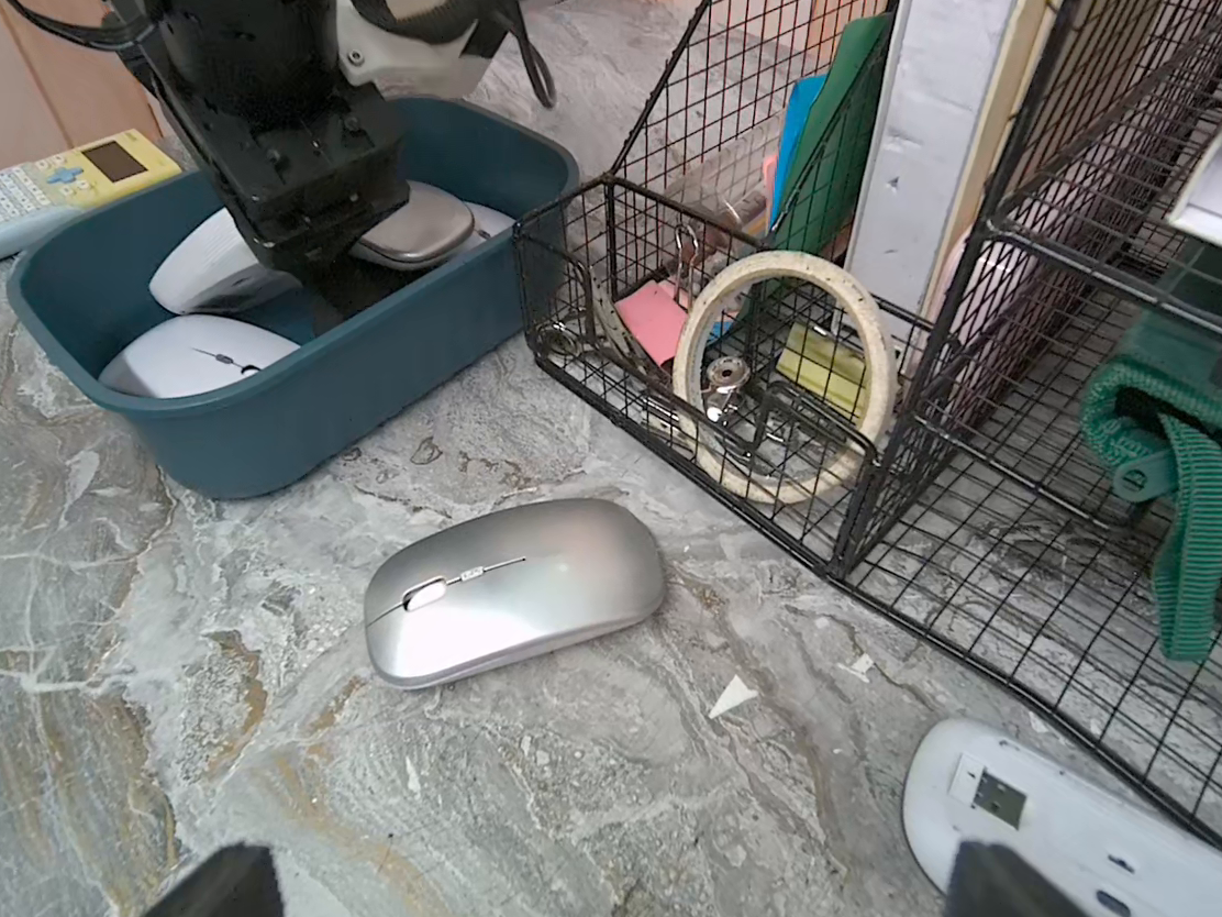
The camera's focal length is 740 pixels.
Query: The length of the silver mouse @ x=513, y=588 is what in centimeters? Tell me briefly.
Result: Approximately 11.2cm.
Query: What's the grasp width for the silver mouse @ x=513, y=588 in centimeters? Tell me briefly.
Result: Somewhere near 5.6cm.
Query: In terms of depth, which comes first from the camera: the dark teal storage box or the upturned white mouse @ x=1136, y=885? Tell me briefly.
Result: The upturned white mouse is nearer.
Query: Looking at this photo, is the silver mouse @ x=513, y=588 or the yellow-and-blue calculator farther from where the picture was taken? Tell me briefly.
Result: The yellow-and-blue calculator lies farther out.
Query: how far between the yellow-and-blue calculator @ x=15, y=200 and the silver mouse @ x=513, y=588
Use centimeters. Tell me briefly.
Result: 43.4cm
